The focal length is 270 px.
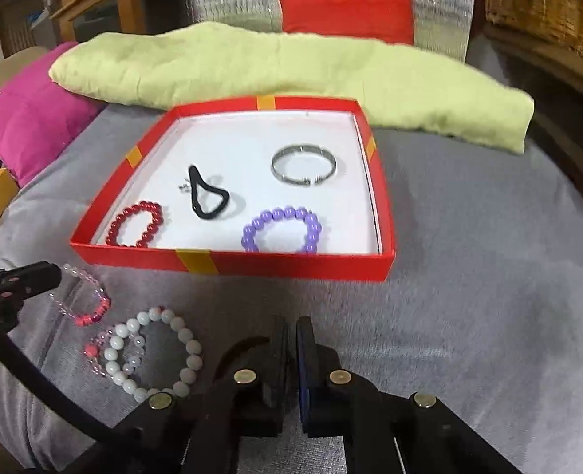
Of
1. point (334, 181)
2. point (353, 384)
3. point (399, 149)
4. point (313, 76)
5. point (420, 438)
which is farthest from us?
point (313, 76)

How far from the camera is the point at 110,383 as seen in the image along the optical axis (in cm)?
13.2

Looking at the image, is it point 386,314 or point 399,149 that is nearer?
point 386,314

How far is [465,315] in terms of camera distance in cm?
16.0

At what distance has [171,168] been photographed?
0.922ft

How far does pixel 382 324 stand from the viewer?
0.160m

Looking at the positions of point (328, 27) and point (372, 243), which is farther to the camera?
point (328, 27)

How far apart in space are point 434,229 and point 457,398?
141 mm

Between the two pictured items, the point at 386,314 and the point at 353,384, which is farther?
the point at 386,314

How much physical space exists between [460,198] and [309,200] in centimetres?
16.2

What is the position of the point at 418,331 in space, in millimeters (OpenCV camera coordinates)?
(83, 60, 155)

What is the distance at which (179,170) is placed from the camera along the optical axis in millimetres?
276

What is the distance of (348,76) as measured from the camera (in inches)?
13.89

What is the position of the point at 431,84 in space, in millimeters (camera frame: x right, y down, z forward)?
(204, -226, 314)

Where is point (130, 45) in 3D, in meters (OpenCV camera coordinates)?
(-0.307, -0.378, 0.360)

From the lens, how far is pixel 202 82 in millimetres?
342

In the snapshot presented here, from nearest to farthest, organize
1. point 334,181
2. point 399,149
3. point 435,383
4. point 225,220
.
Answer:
point 435,383 → point 225,220 → point 334,181 → point 399,149

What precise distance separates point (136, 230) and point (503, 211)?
14.87 inches

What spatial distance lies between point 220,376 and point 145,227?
153 mm

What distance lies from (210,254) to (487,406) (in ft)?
0.689

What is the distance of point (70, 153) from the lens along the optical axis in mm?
351

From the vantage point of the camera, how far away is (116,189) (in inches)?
9.81

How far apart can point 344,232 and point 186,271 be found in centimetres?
12.3
